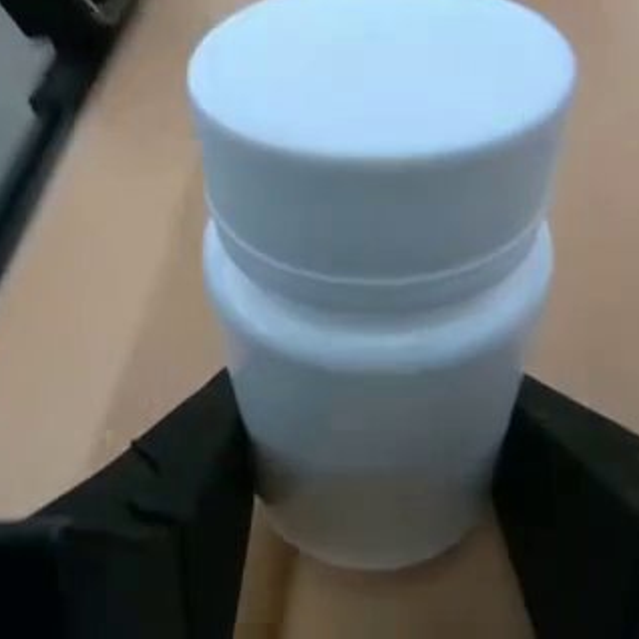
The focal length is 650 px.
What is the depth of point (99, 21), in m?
0.183
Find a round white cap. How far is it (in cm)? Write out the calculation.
Pixel: (382, 87)
Edges: (203, 153), (563, 115)
Span in pixels = √((563 − 203)² + (153 − 115)²) = 362 px
Actual span ≈ 3.0 cm
Distance = focal length × actual span ÷ span in pixels = 650 × 3.0 ÷ 362 = 5.4 cm
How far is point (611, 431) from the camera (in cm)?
7.8
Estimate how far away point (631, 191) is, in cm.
11.6
